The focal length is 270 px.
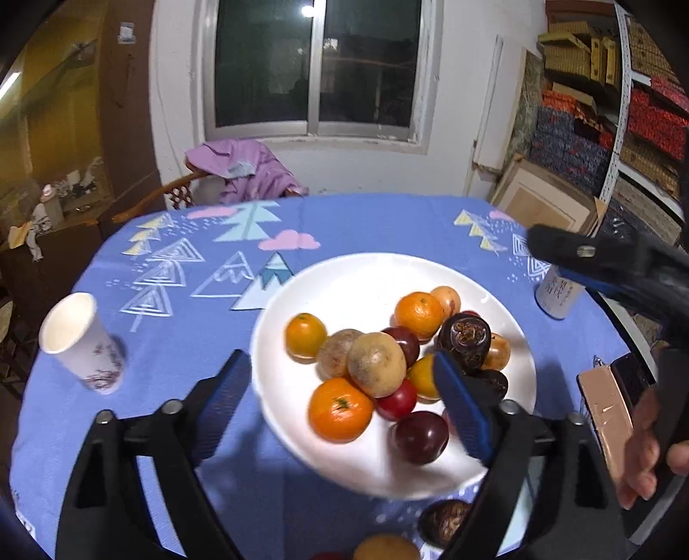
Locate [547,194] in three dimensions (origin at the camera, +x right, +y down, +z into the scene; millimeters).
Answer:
(1009, -435, 950)

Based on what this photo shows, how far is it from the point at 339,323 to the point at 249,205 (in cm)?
31.7

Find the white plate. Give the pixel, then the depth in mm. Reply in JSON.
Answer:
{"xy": [344, 275], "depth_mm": 293}

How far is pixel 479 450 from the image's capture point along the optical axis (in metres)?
0.062

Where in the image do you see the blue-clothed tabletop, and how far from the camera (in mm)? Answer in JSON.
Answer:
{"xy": [366, 219], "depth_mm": 441}

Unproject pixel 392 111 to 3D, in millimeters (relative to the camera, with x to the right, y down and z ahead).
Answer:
(275, -913, 1175)

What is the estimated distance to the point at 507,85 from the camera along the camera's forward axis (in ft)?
2.965

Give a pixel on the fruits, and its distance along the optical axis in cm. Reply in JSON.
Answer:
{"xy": [377, 364], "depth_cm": 15.6}

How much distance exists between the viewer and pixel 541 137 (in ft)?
3.306

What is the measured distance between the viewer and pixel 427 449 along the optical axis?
0.458ft

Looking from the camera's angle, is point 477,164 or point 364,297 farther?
point 477,164

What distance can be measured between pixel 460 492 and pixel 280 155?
4.390 ft

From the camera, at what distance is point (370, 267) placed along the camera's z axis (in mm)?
303

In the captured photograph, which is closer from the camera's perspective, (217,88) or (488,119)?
(217,88)

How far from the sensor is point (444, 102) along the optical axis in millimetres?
1036

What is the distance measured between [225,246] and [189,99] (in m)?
1.074

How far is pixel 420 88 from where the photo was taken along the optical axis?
1062mm

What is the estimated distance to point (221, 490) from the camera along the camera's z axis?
135 millimetres

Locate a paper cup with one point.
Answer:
(82, 344)

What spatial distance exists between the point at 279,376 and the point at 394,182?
131.0 cm

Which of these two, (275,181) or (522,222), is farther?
(522,222)
